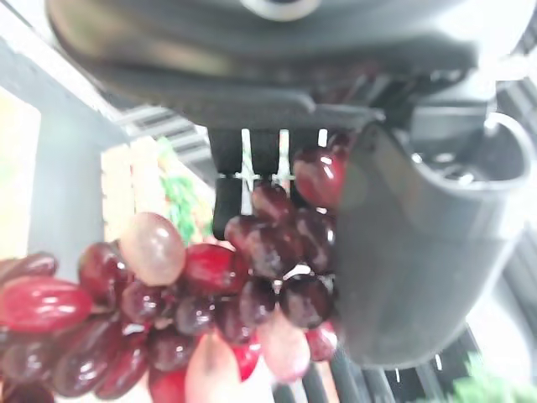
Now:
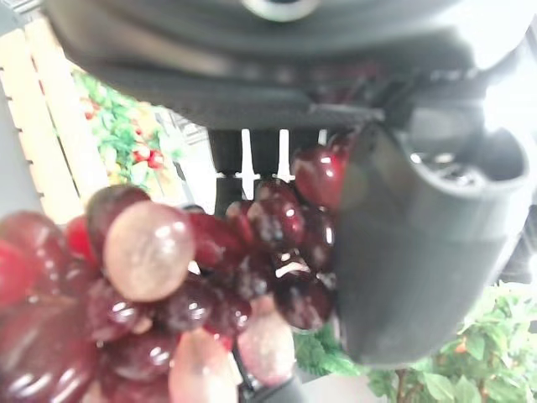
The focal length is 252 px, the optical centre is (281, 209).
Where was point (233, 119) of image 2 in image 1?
on the gripper
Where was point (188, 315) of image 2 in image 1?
moved
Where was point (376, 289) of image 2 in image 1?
on the gripper
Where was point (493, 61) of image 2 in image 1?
on the gripper
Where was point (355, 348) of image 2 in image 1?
on the gripper
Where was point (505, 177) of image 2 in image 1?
on the gripper
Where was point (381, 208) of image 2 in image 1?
on the gripper
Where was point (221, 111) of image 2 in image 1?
on the gripper
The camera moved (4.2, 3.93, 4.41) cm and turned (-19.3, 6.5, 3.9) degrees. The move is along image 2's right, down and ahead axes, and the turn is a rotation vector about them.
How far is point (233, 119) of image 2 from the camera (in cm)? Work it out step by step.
Same point in image 1: it moves with the camera, so can't triangulate
Depth by eye ≈ 7.2 cm
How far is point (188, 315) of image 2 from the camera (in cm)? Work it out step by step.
Same point in image 1: it moved, so can't triangulate
Depth by eye ≈ 8.0 cm
